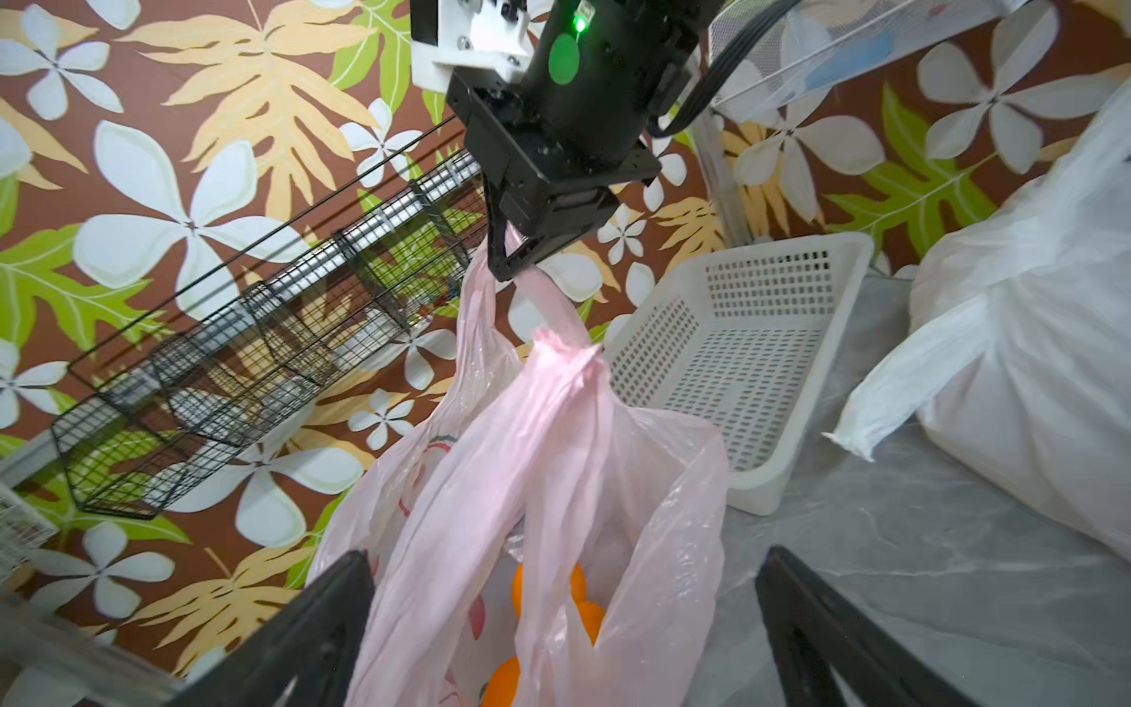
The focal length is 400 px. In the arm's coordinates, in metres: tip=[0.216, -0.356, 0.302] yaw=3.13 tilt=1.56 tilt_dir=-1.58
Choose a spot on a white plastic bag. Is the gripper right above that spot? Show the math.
White plastic bag: pixel (1011, 364)
Where the gripper would land: below the picture
Gap right in the picture ≈ 0.243 m
Gap up in the picture ≈ 0.161 m
Picture right, in the arm's axes = (cos(yaw), sin(yaw)) = (cos(3.13), sin(3.13)) = (-1.000, 0.012)
Picture up, in the arm's axes = (-sin(yaw), cos(yaw)) = (-0.012, -1.000)
Move = gap right × picture right + gap up × picture up = 0.243 × (-1.000, 0.012) + 0.161 × (-0.012, -1.000) = (-0.245, -0.158) m
Target = tip + move = (0.216, -0.356) + (-0.245, -0.158) = (-0.029, -0.514) m
Distance to move = √((-0.245)² + (-0.158)²) = 0.292 m
Lined up (within 0.02 m)? 0.292 ≥ 0.02, so no
